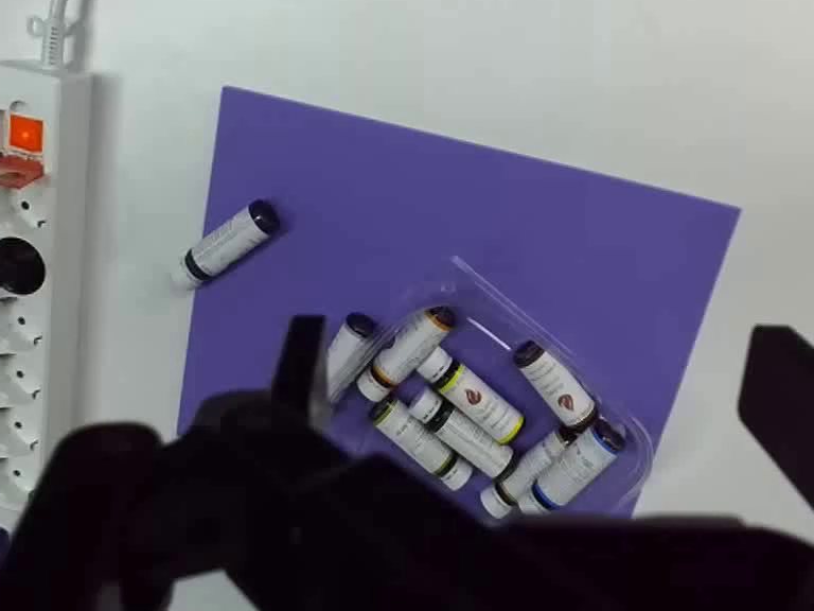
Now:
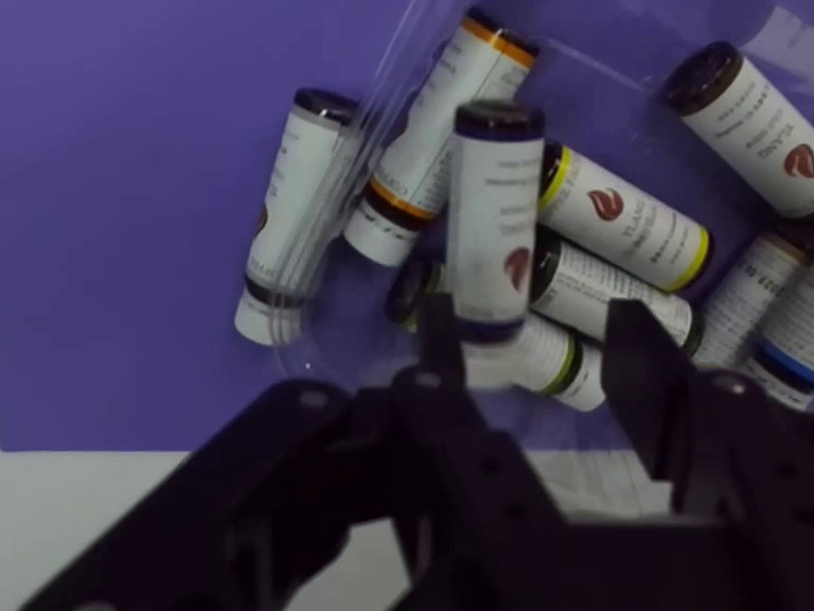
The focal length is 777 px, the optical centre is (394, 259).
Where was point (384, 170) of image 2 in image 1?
[378, 359]
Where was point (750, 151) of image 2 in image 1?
[543, 391]
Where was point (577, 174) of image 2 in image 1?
[462, 380]
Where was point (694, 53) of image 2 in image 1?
[525, 341]
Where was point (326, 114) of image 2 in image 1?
[356, 330]
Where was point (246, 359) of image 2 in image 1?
hidden
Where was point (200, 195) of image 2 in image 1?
hidden
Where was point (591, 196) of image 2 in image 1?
[466, 391]
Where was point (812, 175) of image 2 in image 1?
[570, 409]
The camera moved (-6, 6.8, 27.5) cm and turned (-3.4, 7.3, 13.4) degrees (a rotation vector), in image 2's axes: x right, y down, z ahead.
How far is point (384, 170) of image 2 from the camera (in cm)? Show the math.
In image 1: (378, 359)
Lens distortion: small
Corrected for the turn = (378, 359) rotated by (3.4, -7.3, -13.4) degrees = (298, 326)
Shift in y = 326 - 170 = 156 px
Pixels from centre = 326 - 259 = 67 px
Depth = (focal length × move down - pixels from centre × move ahead) / shift = (777 × 6.8 - 67 × 27.5) / 156 = (5283.6 - 1842.5) / 156 = 3441.1 / 156 = 22.1 cm
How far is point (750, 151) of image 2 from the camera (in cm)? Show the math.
In image 1: (543, 391)
Lens distortion: small
Corrected for the turn = (543, 391) rotated by (3.4, -7.3, -13.4) degrees = (463, 317)
Shift in x = 463 - 750 = -287 px
Pixels from centre = 463 - 394 = 69 px
Depth = (focal length × move right - pixels from centre × move ahead) / shift = (777 × (-6) - 69 × 27.5) / (-287) = (-4662 - 1897.5) / (-287) = -6559.5 / (-287) = 22.9 cm
